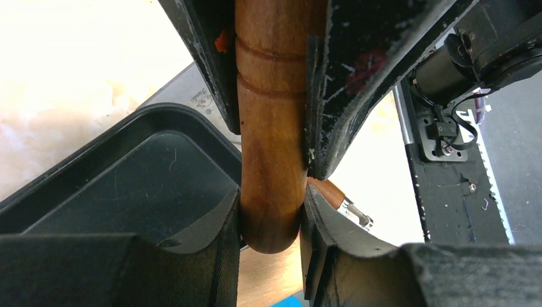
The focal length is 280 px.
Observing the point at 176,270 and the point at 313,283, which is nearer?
the point at 176,270

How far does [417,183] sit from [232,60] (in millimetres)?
292

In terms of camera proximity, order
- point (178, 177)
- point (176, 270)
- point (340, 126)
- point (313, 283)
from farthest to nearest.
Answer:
point (178, 177) → point (313, 283) → point (340, 126) → point (176, 270)

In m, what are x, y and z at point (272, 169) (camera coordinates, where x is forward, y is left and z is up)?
(0.095, 0.001, -0.006)

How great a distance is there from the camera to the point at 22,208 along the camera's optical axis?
0.571ft

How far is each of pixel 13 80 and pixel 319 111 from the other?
0.26m

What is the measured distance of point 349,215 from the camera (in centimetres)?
24.8

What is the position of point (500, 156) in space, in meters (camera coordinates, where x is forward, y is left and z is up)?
(0.368, -0.304, -0.004)

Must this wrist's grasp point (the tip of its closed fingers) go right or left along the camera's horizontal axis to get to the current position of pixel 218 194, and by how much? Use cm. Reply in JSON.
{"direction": "left", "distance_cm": 4.9}

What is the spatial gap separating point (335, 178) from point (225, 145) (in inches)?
4.58

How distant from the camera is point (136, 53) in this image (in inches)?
9.84

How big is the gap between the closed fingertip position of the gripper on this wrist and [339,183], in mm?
144

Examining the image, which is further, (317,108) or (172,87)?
(172,87)

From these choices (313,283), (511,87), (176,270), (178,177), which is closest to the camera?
(176,270)

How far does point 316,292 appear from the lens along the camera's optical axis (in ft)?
0.32

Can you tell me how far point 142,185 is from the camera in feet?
0.71

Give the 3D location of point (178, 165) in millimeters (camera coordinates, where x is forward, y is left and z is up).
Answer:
(231, 82, -10)

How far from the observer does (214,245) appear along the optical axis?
72 millimetres

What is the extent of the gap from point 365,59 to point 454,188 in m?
0.34

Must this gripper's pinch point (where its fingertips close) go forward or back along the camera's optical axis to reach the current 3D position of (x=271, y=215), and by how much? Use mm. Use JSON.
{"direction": "back", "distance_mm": 40}

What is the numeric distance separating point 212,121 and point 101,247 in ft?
0.73

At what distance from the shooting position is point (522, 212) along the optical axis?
1.135ft

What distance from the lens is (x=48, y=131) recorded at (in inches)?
8.18

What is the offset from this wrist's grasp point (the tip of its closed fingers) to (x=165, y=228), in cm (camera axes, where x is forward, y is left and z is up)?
(6.4, 8.6, -3.8)

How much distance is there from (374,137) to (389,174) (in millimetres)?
44

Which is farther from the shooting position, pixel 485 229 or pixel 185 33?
pixel 485 229

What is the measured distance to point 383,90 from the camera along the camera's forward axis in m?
0.09
